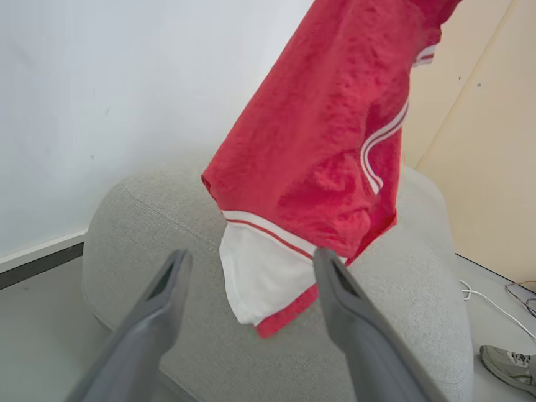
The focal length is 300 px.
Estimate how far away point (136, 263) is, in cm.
39.7
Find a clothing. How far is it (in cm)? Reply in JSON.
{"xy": [302, 175], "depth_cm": 24.7}
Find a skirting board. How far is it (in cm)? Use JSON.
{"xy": [20, 259], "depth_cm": 58.3}
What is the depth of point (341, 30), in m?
0.22
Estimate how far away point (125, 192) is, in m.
0.42
